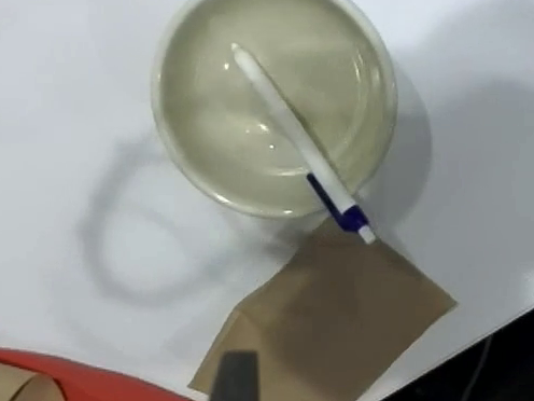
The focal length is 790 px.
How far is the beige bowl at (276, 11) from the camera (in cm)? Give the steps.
Physical size ≈ 13.1 cm
Edge pixels: (166, 146), (380, 39)
Size in pixels = √((380 − 166)² + (146 − 39)²) = 239 px
Depth = focal length × physical size ÷ size in pixels = 790 × 13.1 ÷ 239 = 43.3 cm
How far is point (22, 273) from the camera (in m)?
0.561
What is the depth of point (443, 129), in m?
0.482
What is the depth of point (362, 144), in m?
0.453
